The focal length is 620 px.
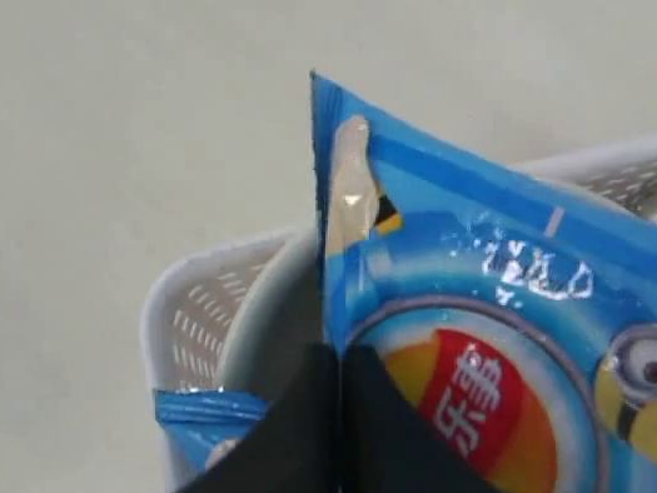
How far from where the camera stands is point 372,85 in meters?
0.274

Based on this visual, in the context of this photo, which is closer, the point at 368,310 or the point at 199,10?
the point at 368,310

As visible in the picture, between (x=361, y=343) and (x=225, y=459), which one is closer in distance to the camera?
(x=225, y=459)

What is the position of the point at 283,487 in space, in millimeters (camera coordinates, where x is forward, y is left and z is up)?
(69, 5, -26)

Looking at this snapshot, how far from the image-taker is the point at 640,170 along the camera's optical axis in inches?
6.80

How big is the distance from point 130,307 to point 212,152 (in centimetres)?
7.4

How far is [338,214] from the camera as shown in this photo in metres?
0.128

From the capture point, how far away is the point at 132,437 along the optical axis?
0.233m

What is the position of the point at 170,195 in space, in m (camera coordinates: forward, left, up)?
(0.261, 0.067, 0.021)

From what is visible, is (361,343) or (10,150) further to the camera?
(10,150)

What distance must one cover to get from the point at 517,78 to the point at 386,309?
0.610 ft

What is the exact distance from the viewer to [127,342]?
0.798 feet

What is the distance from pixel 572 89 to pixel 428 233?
7.09 inches

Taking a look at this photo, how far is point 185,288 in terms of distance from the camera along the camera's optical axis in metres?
0.160

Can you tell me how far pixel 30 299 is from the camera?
24.9cm

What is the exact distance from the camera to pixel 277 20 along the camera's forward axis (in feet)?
0.933

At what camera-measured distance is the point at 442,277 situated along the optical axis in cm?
12.7

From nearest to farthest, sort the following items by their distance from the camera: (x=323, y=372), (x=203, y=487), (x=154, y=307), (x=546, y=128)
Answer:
1. (x=203, y=487)
2. (x=323, y=372)
3. (x=154, y=307)
4. (x=546, y=128)

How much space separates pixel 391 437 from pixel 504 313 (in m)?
0.052

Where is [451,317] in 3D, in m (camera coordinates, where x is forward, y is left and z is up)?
(0.126, -0.025, -0.014)

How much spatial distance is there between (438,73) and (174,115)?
0.119 m

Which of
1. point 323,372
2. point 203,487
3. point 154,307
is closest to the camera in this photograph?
point 203,487

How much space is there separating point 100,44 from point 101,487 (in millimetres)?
190
